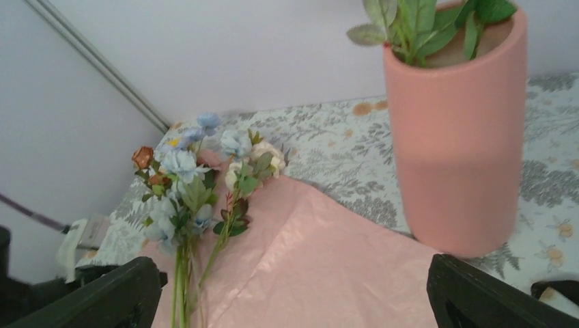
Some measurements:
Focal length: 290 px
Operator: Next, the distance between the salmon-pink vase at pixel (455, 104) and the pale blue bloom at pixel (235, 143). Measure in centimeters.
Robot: 39.1
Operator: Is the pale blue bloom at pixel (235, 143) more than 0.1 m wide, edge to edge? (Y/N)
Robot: N
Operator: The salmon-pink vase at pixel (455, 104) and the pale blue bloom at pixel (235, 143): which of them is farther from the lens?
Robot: pale blue bloom
